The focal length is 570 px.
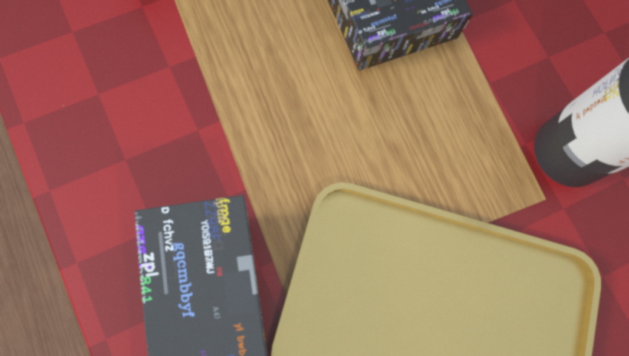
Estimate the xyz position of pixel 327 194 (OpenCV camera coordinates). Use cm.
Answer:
(1.0, 1.2, 42.2)

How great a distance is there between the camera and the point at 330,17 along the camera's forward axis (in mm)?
471

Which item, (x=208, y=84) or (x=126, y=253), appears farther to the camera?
(x=208, y=84)

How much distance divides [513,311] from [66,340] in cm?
94.0

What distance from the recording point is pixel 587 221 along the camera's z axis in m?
0.44

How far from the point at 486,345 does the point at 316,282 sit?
129 mm

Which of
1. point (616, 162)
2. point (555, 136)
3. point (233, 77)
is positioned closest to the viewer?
point (616, 162)

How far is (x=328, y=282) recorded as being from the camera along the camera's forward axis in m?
0.41

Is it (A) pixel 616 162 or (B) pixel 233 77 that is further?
(B) pixel 233 77

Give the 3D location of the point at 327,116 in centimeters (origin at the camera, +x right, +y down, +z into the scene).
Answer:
(1.0, -4.8, 44.8)

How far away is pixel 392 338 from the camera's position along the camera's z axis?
404 millimetres

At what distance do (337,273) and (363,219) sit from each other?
4.4 cm

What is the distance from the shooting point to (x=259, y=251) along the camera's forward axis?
41.8cm

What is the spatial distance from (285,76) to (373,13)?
0.08m

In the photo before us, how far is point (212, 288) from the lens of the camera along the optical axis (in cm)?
33.4

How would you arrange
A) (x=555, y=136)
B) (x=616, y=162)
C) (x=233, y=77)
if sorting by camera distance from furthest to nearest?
1. (x=233, y=77)
2. (x=555, y=136)
3. (x=616, y=162)

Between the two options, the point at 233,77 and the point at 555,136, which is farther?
the point at 233,77

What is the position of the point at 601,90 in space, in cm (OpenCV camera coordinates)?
(18.3, -5.6, 36.5)

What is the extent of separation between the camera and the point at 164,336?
0.33 m

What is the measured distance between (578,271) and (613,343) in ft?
0.18

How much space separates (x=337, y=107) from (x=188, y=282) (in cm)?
18.8

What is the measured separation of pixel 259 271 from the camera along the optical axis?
16.30 inches

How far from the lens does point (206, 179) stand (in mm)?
429
